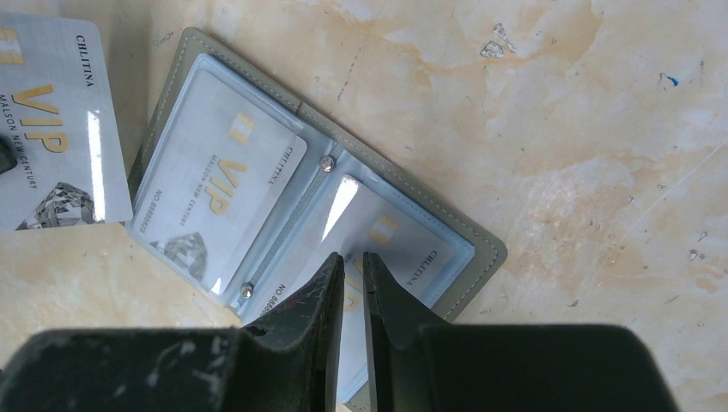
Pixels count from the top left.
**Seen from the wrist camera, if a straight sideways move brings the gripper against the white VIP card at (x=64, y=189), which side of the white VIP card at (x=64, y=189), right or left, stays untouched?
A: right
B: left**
B: left

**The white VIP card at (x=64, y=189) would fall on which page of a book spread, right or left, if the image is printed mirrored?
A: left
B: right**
B: right

